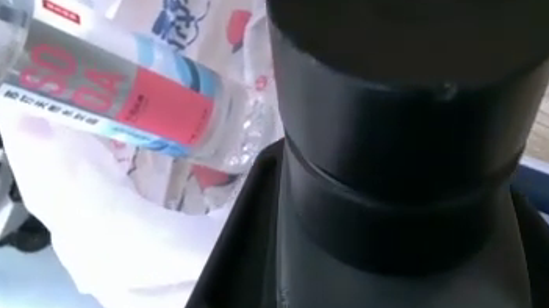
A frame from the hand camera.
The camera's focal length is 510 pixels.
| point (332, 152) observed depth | 2.6 inches |
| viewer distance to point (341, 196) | 2.7 inches |
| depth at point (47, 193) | 12.8 inches |
